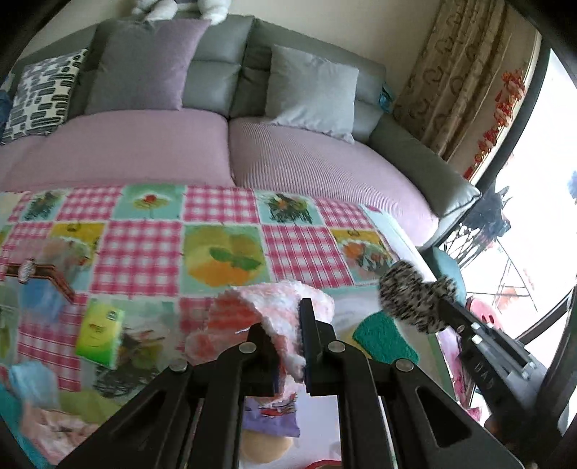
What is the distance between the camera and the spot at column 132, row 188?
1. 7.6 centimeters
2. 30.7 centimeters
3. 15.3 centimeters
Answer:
2
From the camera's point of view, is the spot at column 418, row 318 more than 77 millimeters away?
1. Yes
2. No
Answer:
1
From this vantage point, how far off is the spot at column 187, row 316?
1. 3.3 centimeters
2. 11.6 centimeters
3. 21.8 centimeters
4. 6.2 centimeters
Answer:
3
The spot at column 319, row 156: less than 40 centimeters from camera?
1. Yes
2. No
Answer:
2
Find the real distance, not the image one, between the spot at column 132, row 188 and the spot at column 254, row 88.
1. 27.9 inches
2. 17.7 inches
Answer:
1
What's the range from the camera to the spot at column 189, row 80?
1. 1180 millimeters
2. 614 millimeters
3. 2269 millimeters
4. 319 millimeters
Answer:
2
